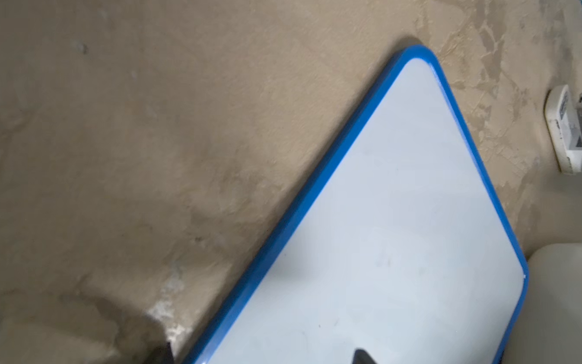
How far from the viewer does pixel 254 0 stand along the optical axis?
89mm

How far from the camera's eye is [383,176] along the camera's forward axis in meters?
0.13

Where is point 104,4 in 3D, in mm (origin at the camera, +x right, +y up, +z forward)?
(-44, 39, 66)

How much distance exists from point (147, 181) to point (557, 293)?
0.956 feet

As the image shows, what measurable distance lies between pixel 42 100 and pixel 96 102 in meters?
0.01

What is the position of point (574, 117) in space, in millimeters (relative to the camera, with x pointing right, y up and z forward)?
(232, 48, 267)

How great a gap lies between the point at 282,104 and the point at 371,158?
46 millimetres

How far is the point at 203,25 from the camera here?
0.08 metres

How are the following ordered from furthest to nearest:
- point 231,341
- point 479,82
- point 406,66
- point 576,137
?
point 576,137 > point 479,82 > point 406,66 > point 231,341

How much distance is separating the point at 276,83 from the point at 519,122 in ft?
0.67

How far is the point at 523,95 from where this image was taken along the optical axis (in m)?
0.22

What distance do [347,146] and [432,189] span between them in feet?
0.21

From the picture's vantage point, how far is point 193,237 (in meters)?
0.08

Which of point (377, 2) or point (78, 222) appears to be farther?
point (377, 2)

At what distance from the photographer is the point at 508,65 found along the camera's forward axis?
0.20 m

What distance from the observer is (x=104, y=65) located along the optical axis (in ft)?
0.22

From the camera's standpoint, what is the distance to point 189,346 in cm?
8.1

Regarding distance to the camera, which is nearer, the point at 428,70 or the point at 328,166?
the point at 328,166

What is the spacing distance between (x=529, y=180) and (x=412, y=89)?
0.16 metres

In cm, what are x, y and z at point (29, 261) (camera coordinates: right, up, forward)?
(-6.0, -1.7, 6.0)

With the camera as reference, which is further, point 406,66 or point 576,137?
point 576,137

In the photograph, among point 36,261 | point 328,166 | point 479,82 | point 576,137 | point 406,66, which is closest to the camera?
point 36,261

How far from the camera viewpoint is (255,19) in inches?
3.54
